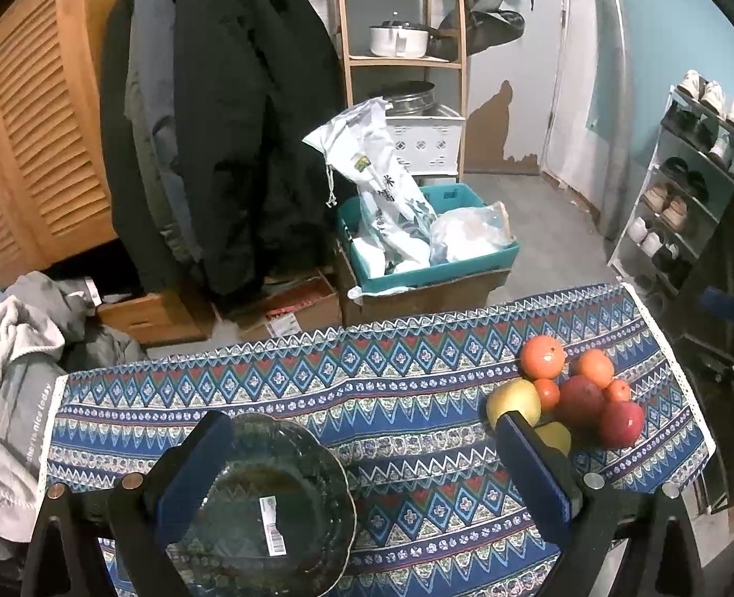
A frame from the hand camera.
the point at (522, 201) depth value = 58.0 inches
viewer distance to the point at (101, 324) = 28.8 inches
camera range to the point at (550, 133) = 59.2 inches
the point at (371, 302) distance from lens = 23.9 inches
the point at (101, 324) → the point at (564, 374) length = 46.1 inches
